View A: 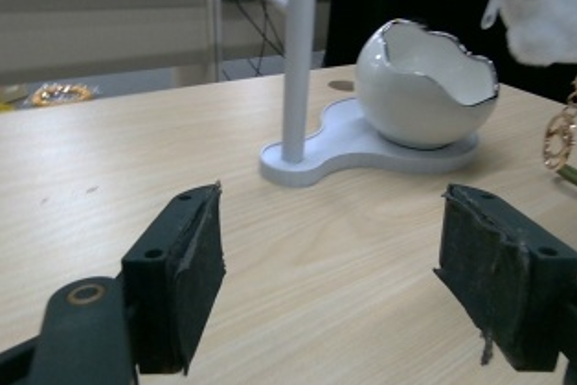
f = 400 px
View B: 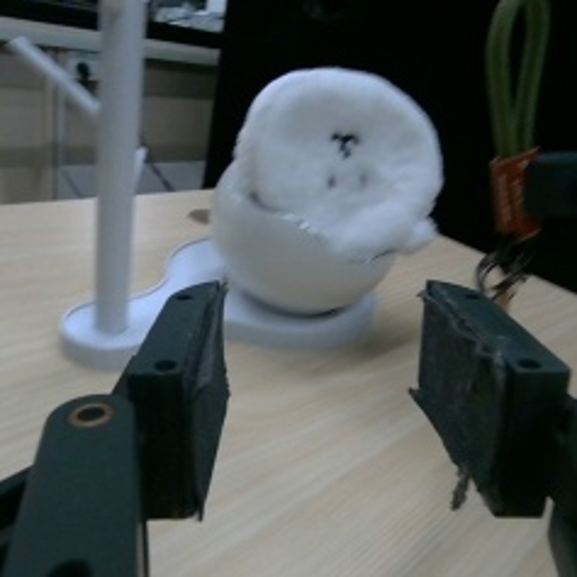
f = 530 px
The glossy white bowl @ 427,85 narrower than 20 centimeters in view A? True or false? true
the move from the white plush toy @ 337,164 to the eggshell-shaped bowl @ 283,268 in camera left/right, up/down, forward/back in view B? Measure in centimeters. 3.5 left / 6.9 down / 1.6 back
